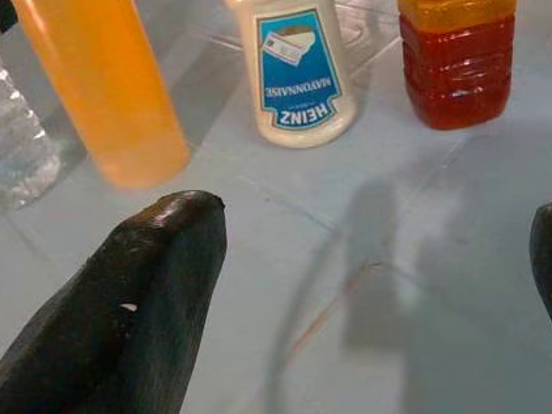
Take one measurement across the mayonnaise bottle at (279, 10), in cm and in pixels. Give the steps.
Actual span ≈ 5.0 cm
Endpoints: (237, 17), (333, 3)
Span in the image = √((333 - 237)² + (17 - 3)²) = 97 px
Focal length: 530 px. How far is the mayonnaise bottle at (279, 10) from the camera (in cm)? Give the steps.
Depth = focal length · actual span / span in the image = 530 · 5.0 / 97 = 27.3 cm
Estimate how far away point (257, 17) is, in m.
0.262
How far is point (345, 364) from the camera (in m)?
0.201
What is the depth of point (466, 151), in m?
0.290
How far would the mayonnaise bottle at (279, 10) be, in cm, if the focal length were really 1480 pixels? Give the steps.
Depth = focal length · actual span / span in the image = 1480 · 5.0 / 97 = 76.3 cm
